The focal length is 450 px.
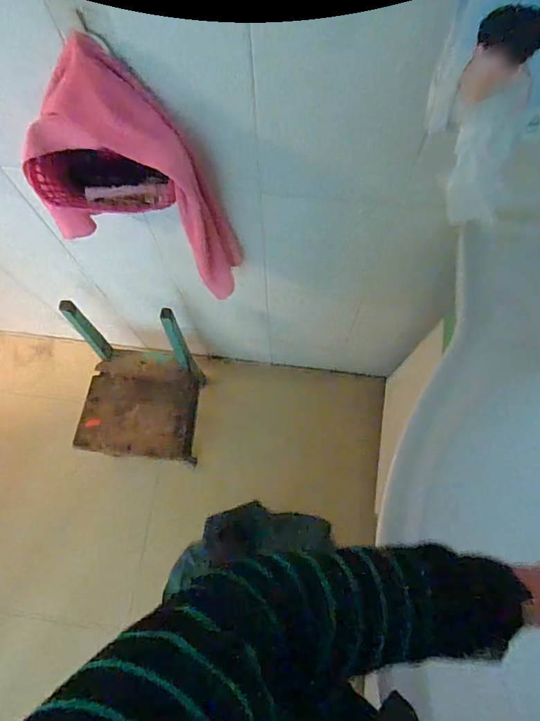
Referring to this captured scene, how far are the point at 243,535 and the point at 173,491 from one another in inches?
10.14

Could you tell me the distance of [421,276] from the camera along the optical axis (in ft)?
3.043

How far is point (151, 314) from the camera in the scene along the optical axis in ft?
3.965

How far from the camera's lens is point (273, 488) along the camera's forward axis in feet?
4.802

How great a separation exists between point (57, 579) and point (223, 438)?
62.6cm

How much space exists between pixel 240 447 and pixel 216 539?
28.6cm

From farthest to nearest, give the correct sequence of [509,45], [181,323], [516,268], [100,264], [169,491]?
[169,491]
[181,323]
[100,264]
[516,268]
[509,45]

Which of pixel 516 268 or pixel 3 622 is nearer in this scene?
pixel 516 268

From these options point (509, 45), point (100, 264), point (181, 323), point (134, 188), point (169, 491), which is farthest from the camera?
point (169, 491)

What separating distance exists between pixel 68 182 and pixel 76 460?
1.074 metres

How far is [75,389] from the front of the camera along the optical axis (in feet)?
4.946

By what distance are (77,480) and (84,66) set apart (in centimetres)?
124.6

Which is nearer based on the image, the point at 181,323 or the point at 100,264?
the point at 100,264

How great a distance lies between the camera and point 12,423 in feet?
4.942

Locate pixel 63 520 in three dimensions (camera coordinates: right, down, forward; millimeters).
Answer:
(-635, 492, 1394)

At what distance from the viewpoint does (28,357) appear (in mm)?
1554

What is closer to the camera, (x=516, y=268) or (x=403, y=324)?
(x=516, y=268)

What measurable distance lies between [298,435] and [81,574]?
2.500 feet

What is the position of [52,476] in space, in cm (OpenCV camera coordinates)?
(-69.0, 36.9, 144.3)

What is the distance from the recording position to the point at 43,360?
1.554 meters

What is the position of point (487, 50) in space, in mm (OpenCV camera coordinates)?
(167, -237, 348)

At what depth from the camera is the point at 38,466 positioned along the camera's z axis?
1462 mm

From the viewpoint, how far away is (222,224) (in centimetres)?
71.3
